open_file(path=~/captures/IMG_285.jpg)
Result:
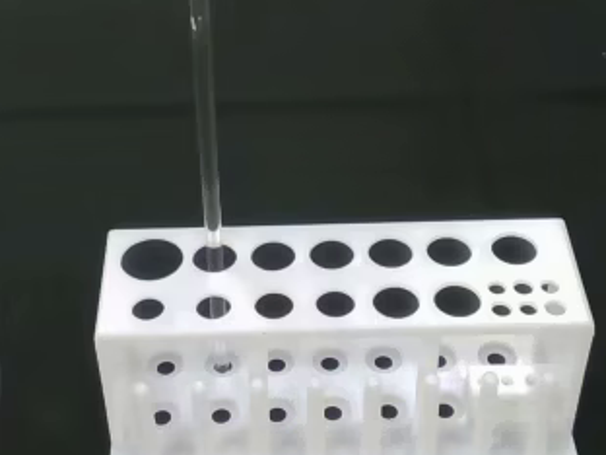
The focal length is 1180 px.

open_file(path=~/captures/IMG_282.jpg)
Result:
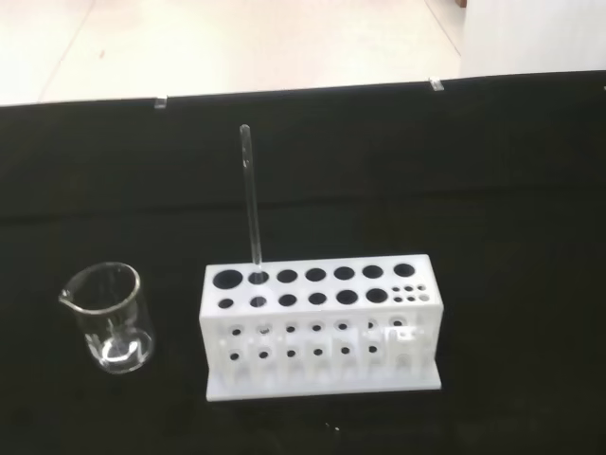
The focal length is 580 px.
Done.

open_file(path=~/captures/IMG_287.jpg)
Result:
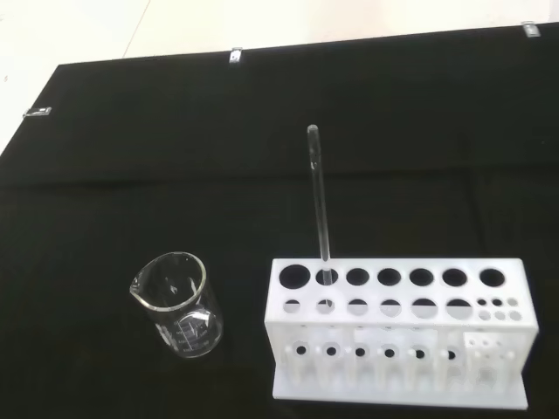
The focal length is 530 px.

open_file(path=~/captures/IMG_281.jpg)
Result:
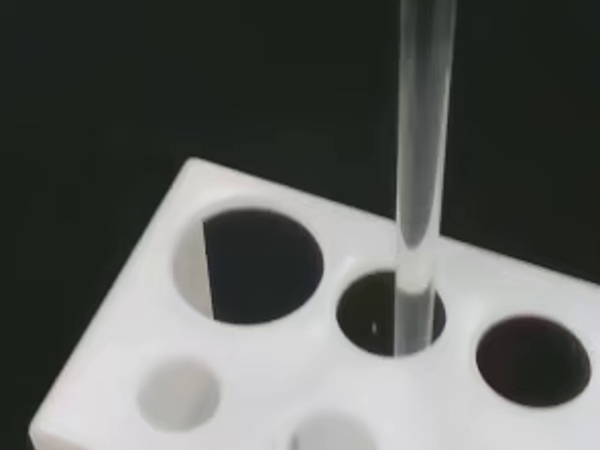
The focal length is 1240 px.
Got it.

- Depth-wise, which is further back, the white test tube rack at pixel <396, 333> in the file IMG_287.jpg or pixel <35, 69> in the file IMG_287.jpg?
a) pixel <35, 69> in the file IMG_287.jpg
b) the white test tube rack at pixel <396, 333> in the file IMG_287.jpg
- a
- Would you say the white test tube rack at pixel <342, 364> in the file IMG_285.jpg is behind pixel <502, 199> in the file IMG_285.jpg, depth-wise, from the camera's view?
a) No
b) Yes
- a
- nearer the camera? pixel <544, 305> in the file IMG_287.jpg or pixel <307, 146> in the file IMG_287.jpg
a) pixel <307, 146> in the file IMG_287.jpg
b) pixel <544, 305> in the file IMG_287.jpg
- b
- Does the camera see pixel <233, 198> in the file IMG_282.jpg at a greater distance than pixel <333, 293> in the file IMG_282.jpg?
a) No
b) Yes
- b
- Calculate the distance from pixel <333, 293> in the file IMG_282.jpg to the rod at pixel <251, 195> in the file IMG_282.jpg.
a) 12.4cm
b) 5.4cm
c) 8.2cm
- a
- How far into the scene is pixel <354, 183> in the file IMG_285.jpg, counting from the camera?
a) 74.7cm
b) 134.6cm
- a
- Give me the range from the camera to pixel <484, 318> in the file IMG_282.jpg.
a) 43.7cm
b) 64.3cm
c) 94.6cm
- b
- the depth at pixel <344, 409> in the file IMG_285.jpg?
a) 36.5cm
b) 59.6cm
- b
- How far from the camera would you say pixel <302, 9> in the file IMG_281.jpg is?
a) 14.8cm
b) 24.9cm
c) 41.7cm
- c
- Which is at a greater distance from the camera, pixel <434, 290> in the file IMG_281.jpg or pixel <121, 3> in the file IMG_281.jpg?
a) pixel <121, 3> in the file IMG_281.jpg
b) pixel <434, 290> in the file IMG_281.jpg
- a
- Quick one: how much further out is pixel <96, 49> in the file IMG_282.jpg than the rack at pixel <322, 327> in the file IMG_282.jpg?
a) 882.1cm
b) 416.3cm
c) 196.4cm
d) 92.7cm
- c
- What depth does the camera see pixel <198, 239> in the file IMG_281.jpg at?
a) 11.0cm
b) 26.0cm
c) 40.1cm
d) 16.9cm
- b
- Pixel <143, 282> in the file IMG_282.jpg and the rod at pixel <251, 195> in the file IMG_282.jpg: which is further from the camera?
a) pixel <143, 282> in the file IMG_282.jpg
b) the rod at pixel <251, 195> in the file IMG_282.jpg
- a
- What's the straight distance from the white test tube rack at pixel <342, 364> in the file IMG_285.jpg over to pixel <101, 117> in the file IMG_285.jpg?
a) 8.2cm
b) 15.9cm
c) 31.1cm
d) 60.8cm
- c
